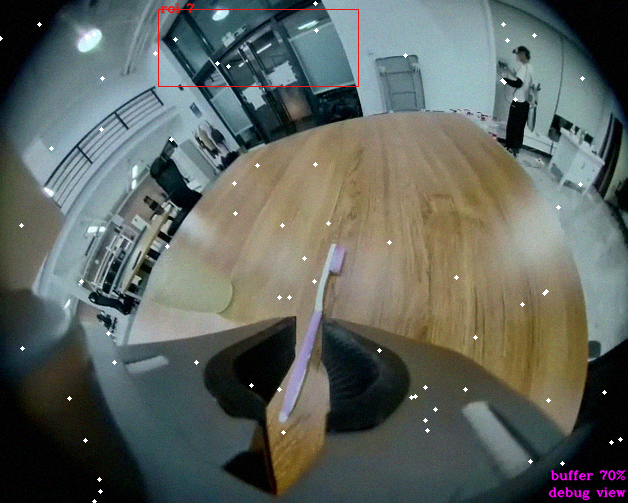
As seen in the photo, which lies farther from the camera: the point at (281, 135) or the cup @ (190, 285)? The point at (281, 135).
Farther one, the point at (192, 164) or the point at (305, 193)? The point at (192, 164).
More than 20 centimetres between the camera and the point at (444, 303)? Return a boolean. False
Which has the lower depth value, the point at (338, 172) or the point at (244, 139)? The point at (338, 172).
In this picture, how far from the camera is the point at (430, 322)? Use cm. Around 9.1 centimetres.
